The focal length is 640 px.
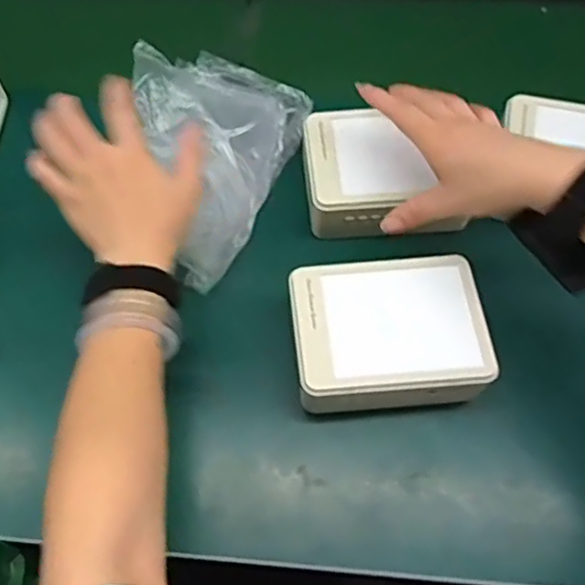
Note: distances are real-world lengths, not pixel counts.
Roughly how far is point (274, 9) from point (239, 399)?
18.56 inches

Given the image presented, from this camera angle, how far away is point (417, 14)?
765 mm

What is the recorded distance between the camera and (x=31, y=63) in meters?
0.656

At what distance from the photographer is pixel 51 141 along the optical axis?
1.468 feet

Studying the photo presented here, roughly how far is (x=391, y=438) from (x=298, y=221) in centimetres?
20.4

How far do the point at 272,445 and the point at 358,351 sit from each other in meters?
0.101

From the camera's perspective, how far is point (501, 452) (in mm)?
499

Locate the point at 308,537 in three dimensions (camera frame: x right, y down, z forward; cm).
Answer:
(1.1, 17.6, 46.8)

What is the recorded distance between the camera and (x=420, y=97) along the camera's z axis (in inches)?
20.35

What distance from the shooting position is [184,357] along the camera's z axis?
1.711 ft

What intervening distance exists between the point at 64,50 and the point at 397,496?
1.825ft

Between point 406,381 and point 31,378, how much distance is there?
0.333 m

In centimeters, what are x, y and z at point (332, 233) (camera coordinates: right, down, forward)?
(3.5, -5.2, 56.9)

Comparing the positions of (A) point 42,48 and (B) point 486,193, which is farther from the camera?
(A) point 42,48

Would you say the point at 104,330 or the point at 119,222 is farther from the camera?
the point at 119,222

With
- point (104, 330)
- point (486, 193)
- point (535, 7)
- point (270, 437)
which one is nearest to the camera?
point (104, 330)

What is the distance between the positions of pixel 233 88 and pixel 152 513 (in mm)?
410

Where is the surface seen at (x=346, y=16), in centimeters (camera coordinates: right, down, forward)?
(6.3, -32.6, 76.3)

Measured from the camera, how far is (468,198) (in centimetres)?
45.9

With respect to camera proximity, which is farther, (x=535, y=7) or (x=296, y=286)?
(x=535, y=7)

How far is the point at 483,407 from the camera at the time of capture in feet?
1.675

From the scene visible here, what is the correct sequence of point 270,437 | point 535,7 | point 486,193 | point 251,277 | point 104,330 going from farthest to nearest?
point 535,7 > point 251,277 > point 270,437 > point 486,193 > point 104,330

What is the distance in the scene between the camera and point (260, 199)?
0.573 metres
